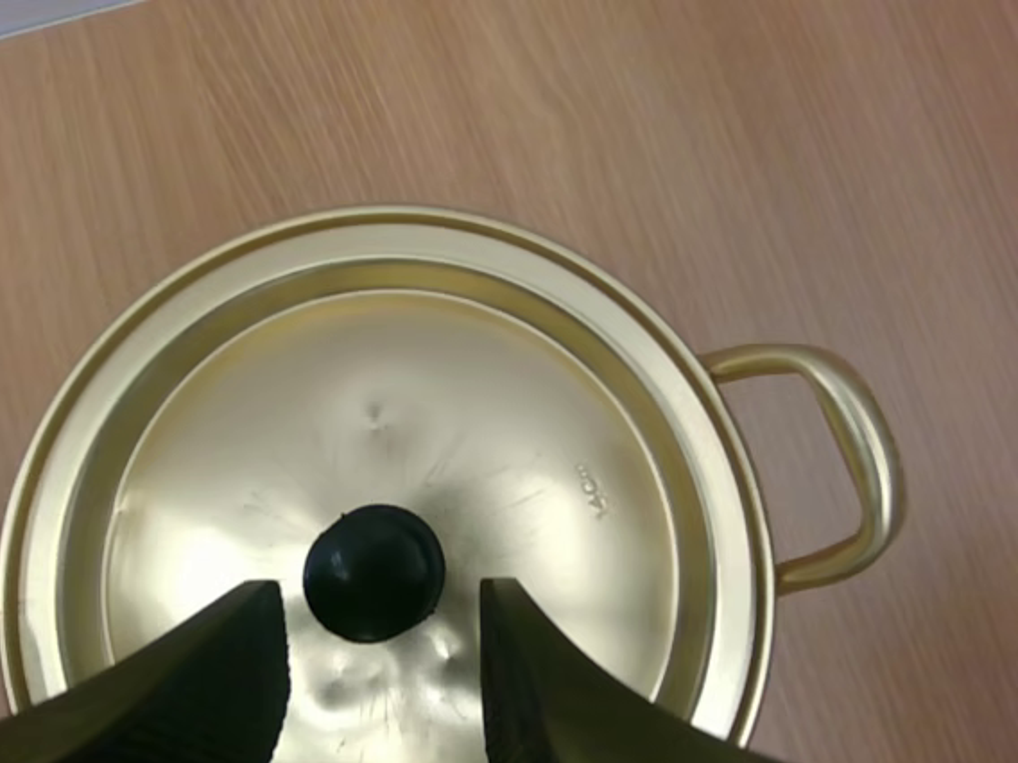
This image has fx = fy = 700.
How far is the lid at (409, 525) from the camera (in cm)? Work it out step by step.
Physical span ≈ 16.9 cm
Opposite edges: (40, 431), (770, 617)
Span in pixels = sqrt((770 - 40)^2 + (617 - 431)^2) = 753 px
Depth = focal length * physical span / span in pixels = 700 * 16.9 / 753 = 15.7 cm
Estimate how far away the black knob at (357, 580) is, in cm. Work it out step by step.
Physical span ≈ 2.7 cm
Opposite edges: (311, 604), (437, 541)
Span in pixels = sqrt((437 - 311)^2 + (604 - 541)^2) = 141 px
Depth = focal length * physical span / span in pixels = 700 * 2.7 / 141 = 13.4 cm
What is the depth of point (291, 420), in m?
0.16
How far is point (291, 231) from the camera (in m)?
0.16
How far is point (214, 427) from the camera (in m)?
0.16
